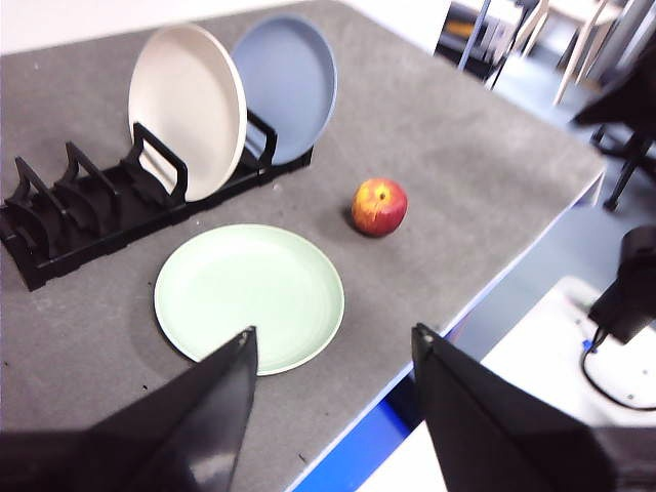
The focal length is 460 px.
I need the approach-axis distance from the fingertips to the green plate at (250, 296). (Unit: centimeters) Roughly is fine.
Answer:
35 cm
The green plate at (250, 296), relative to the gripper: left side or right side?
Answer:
Left
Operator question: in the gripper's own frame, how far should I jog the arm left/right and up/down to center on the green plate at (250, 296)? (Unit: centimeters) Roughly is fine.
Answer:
Left 10 cm; down 16 cm
